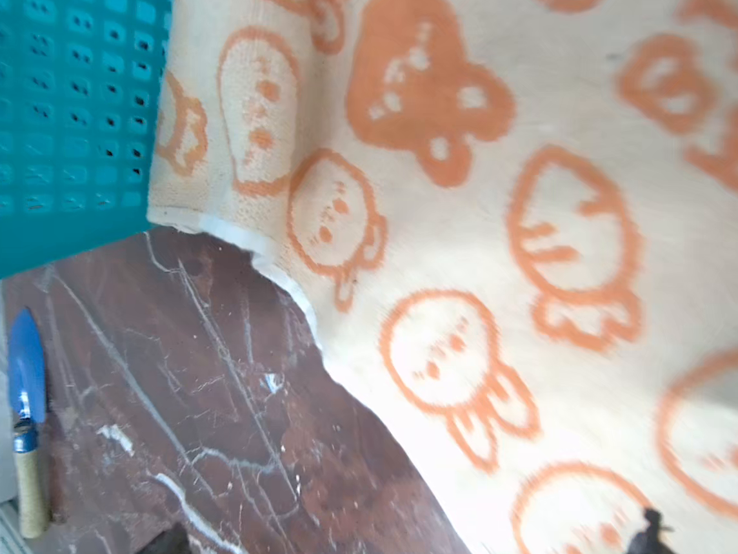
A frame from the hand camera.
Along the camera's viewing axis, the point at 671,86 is 11.0 cm out.
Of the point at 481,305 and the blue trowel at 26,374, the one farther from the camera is the blue trowel at 26,374.
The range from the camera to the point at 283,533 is 22.8 cm.
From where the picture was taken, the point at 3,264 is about 17.2 cm away.
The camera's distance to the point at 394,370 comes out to 17.3 cm.
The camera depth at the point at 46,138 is 16.8 cm.
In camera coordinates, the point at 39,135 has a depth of 16.4 cm.
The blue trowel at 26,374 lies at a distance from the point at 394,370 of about 38.8 cm.
